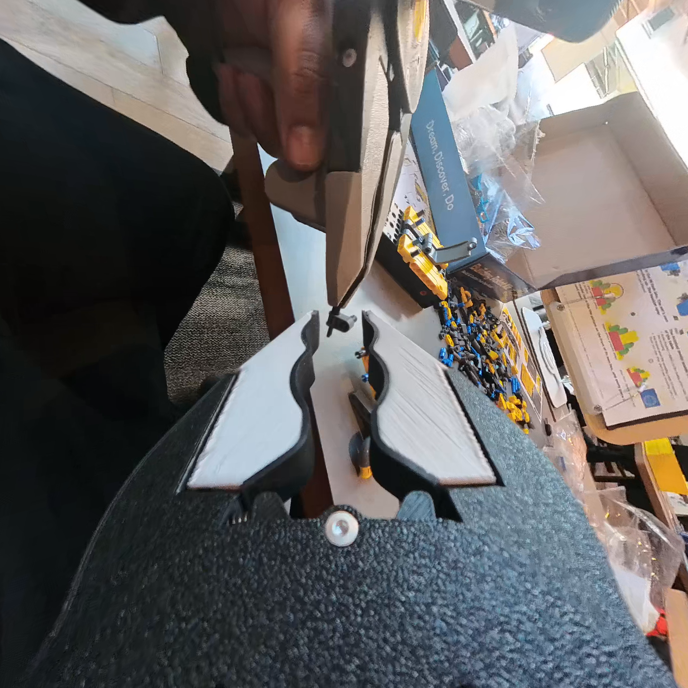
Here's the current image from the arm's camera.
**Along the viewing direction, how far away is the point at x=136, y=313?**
About 29.7 cm.

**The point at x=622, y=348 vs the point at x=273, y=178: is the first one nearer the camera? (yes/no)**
No.

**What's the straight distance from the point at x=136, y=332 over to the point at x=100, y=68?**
About 107.0 cm.

